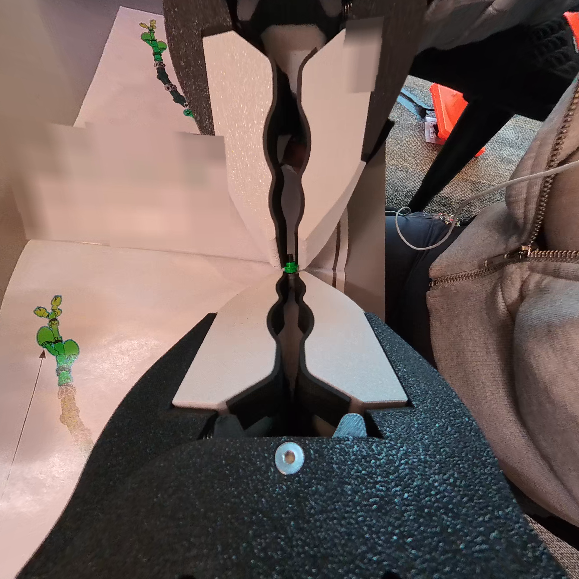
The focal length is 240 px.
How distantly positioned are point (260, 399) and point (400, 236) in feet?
0.984

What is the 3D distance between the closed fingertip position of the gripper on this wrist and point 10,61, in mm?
229

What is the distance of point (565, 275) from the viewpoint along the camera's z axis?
0.122 m

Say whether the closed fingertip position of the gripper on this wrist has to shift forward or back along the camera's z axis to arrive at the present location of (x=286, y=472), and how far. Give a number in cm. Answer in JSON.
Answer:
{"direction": "back", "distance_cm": 9.4}

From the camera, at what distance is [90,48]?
0.557 feet

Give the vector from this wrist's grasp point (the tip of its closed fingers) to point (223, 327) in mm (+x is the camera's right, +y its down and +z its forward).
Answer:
(-24, 23, -56)

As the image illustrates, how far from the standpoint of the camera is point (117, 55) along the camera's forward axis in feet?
0.563

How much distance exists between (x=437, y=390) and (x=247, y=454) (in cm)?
5.2

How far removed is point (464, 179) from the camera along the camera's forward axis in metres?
1.120

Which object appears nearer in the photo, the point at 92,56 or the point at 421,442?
the point at 421,442

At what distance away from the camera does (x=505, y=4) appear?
0.170 metres

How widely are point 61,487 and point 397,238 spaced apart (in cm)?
34.7

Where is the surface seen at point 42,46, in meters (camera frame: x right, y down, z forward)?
(-0.167, -0.164, 0.164)

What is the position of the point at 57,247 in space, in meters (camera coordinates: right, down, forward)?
(-0.126, -0.023, 0.132)

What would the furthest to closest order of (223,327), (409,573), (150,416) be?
(223,327) > (150,416) > (409,573)

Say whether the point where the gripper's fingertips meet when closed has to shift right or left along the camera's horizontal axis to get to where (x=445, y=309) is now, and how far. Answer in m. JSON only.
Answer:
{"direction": "right", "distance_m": 0.133}

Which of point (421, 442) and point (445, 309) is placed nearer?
point (421, 442)

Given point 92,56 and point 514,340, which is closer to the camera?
point 514,340

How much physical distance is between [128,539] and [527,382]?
0.178 meters

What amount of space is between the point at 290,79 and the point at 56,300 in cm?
15.7

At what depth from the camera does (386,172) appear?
1062 millimetres

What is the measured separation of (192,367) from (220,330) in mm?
17

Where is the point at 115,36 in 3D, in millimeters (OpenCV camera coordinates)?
(-126, -183, 176)

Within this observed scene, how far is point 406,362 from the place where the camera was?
0.244 ft

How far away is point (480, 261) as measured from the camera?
7.39 inches

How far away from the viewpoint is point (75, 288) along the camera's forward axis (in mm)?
128

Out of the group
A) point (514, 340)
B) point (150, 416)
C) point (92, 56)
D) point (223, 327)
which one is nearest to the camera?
point (150, 416)
